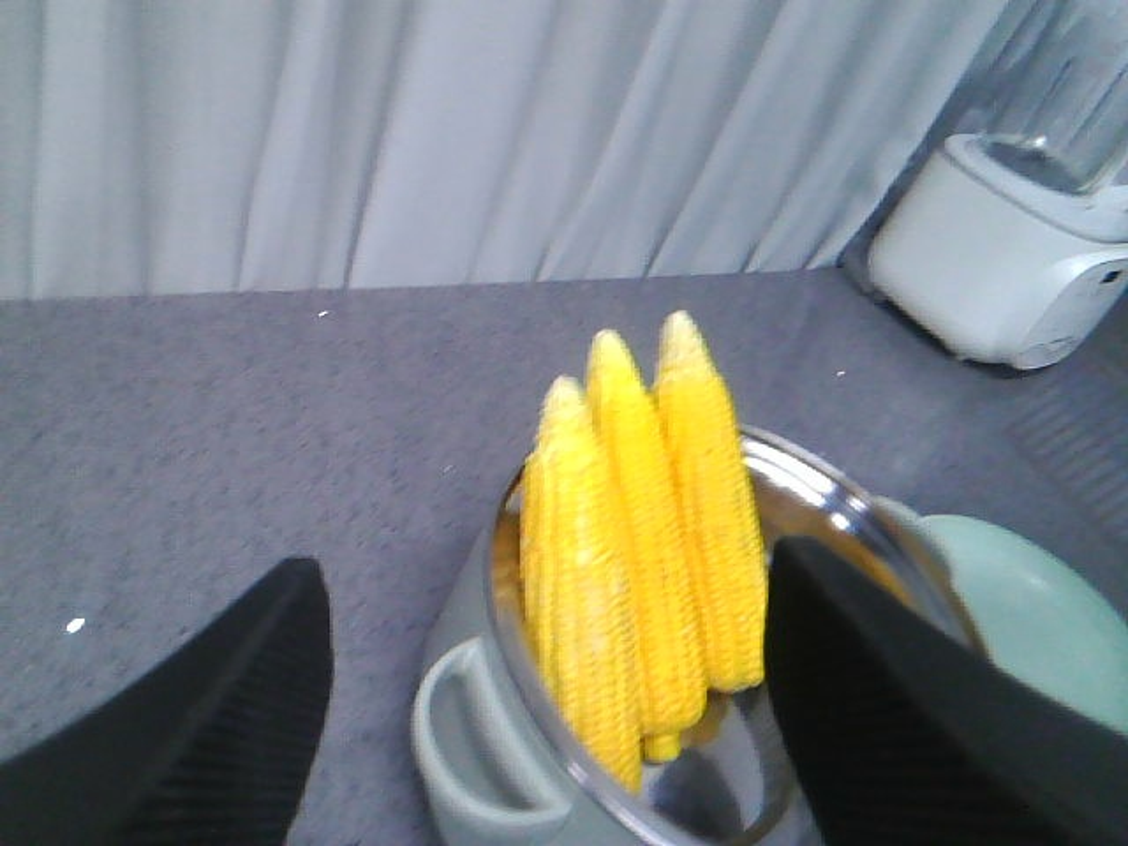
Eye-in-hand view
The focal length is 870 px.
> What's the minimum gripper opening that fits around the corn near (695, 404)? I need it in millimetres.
37
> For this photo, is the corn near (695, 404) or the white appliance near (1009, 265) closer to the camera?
corn
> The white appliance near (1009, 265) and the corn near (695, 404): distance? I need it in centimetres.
55.5
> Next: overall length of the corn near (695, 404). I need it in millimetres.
186
